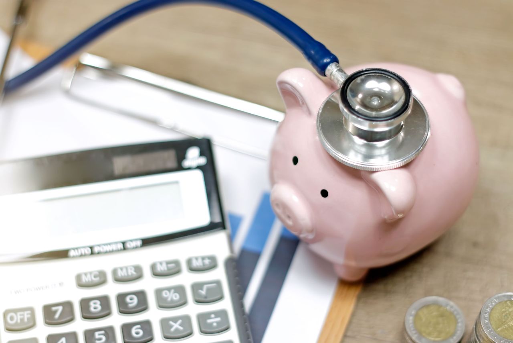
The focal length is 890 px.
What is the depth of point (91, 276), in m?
0.414
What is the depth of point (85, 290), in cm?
41.1
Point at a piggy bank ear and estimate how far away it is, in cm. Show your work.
Location: (393, 191)
Endpoints: (380, 171), (406, 214)
Span in pixels = √((406 - 380)² + (214 - 171)²) = 50 px
Physical span ≈ 2.0 cm
Depth = focal length · physical span / span in pixels = 890 · 2.0 / 50 = 35.6 cm
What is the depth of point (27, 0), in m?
0.534
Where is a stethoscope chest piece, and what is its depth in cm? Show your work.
Location: (373, 121)
Endpoints: (317, 119), (429, 124)
Span in pixels = √((429 - 317)² + (124 - 119)²) = 112 px
Physical span ≈ 4.6 cm
Depth = focal length · physical span / span in pixels = 890 · 4.6 / 112 = 36.6 cm
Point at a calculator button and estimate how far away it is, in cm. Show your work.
Location: (176, 327)
Endpoints: (160, 328), (192, 325)
Span in pixels = √((192 - 160)² + (328 - 325)²) = 32 px
Physical span ≈ 1.4 cm
Depth = focal length · physical span / span in pixels = 890 · 1.4 / 32 = 38.9 cm
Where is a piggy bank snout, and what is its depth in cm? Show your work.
Location: (291, 210)
Endpoints: (275, 184), (310, 237)
Span in pixels = √((310 - 275)² + (237 - 184)²) = 64 px
Physical span ≈ 2.8 cm
Depth = focal length · physical span / span in pixels = 890 · 2.8 / 64 = 38.9 cm
